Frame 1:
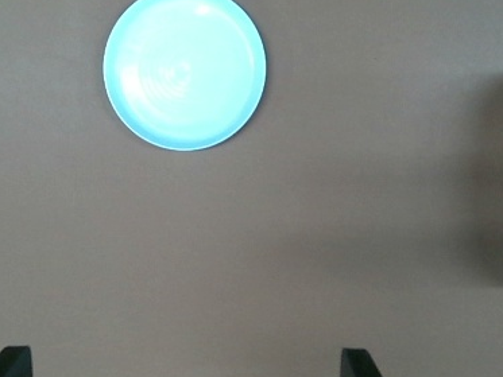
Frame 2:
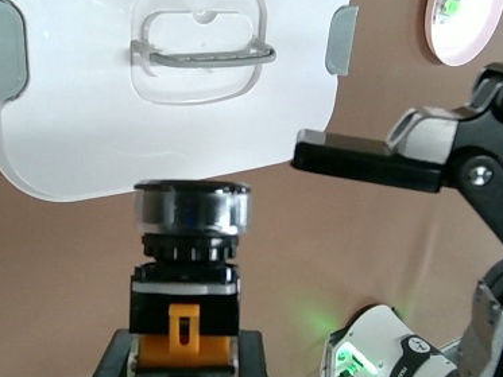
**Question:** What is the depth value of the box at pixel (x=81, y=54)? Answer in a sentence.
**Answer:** It's 353 mm away.

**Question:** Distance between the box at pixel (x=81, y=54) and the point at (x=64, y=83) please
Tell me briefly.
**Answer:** Estimated: 24 mm.

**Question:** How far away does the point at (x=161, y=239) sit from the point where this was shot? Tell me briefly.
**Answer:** Looks like 143 mm.

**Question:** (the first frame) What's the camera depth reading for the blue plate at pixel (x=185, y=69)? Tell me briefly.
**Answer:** Roughly 599 mm.

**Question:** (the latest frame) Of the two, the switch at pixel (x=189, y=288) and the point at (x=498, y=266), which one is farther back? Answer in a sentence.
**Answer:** The point at (x=498, y=266), it's more distant.

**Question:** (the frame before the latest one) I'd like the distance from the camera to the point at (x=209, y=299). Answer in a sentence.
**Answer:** It's 643 mm away.

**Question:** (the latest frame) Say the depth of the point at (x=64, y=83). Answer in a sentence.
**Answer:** It's roughly 353 mm from the lens.

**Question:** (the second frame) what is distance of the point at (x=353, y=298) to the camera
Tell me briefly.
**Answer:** Roughly 979 mm.

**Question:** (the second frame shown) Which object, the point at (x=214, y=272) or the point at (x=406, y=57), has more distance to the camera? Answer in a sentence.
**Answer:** That would be the point at (x=406, y=57).

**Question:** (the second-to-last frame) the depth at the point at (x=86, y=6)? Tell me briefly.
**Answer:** About 591 mm.

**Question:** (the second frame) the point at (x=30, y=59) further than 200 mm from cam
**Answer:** Yes.

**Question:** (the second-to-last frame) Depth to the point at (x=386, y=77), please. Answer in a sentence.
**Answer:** It's about 614 mm away.

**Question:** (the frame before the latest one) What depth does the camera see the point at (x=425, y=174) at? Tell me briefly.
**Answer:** Around 631 mm.

